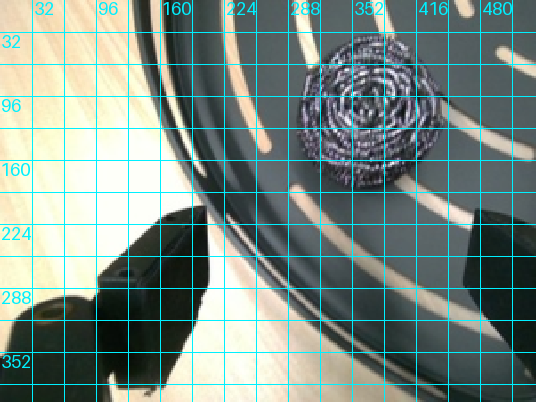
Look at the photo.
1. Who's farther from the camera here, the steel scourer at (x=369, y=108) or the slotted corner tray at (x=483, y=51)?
Looking at the steel scourer at (x=369, y=108) and the slotted corner tray at (x=483, y=51), the one further back is the slotted corner tray.
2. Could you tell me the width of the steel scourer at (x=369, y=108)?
The real width of the steel scourer at (x=369, y=108) is roughly 0.056 metres.
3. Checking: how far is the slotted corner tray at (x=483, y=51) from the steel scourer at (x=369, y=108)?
Going straight from the slotted corner tray at (x=483, y=51) to the steel scourer at (x=369, y=108) covers 0.082 metres.
